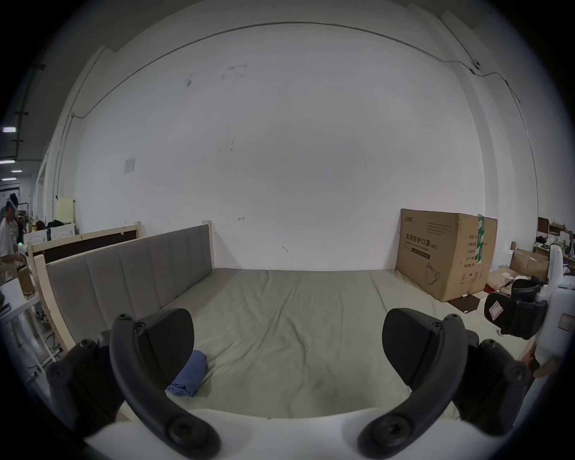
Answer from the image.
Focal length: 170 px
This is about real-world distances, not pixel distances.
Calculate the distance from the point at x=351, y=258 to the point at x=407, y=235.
18.7 in
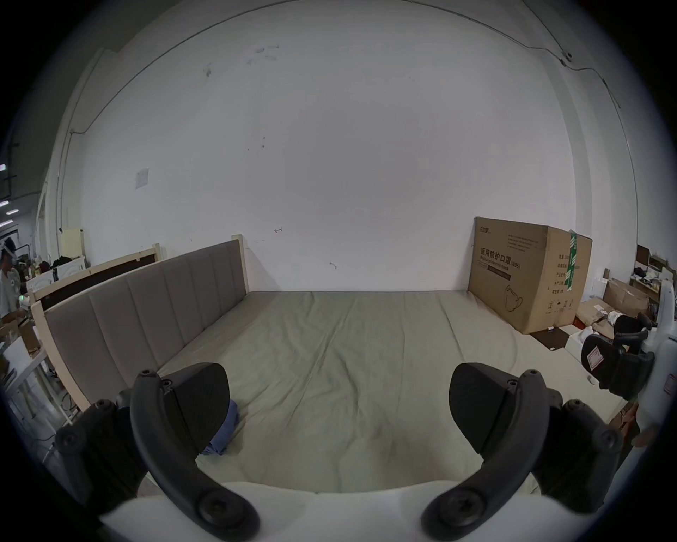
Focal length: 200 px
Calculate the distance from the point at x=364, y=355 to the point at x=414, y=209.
34.0 in
